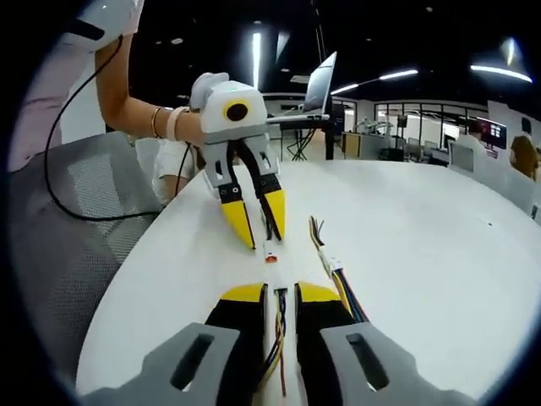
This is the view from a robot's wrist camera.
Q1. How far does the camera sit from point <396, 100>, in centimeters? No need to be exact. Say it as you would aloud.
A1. Four hundred seven centimetres

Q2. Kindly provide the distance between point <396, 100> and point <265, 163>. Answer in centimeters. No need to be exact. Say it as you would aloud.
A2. Six hundred forty-eight centimetres

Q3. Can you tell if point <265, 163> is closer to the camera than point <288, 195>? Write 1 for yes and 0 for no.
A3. 1

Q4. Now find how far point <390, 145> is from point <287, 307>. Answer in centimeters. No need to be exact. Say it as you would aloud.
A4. Five hundred forty-seven centimetres

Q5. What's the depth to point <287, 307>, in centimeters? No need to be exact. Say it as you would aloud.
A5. Eleven centimetres

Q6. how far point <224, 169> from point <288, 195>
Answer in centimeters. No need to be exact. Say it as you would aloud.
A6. Fourteen centimetres

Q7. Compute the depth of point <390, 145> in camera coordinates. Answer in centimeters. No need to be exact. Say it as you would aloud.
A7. Four hundred eleven centimetres

